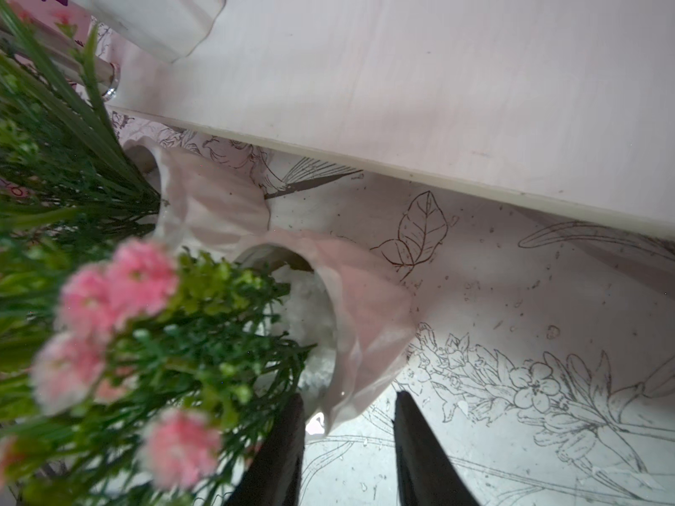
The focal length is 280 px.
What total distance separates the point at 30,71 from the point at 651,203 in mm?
241

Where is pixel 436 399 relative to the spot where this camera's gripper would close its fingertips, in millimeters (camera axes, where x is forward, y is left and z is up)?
(64, -52, -28)

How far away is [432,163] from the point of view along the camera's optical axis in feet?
0.357

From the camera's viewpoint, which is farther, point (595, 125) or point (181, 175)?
point (181, 175)

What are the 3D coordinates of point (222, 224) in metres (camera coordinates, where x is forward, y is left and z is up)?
(0.192, 0.076, 0.018)

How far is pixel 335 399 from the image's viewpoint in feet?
0.341

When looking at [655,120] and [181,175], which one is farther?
[181,175]

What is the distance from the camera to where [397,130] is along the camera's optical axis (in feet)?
0.384

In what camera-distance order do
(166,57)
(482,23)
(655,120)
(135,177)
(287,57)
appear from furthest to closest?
(166,57) → (135,177) → (287,57) → (482,23) → (655,120)

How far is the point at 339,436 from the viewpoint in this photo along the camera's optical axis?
0.608ft

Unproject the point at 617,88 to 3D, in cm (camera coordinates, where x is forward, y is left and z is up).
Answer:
(8.4, -8.7, 4.7)

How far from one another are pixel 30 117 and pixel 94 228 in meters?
0.051

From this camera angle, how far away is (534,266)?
0.471 ft

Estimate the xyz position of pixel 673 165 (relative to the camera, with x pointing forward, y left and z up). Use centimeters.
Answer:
(7.6, -9.5, 2.3)

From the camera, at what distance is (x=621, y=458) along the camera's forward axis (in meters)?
0.122

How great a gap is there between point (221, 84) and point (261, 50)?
0.106 feet

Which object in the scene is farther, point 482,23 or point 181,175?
point 181,175

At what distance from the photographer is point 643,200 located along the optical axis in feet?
0.259

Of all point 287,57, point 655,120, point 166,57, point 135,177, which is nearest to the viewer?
point 655,120

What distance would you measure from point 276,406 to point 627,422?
15.2cm

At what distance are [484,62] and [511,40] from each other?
10 millimetres

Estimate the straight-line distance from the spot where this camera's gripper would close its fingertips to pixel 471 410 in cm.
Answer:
9.2

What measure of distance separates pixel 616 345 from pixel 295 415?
14.6 cm

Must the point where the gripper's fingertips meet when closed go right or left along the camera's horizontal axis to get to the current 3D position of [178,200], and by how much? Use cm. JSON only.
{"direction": "left", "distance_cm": 9.6}

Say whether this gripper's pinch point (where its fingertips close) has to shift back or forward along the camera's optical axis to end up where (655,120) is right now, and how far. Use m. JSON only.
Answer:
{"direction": "back", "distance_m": 0.017}

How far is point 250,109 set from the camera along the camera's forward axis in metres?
0.160

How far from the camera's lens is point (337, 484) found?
0.599 feet
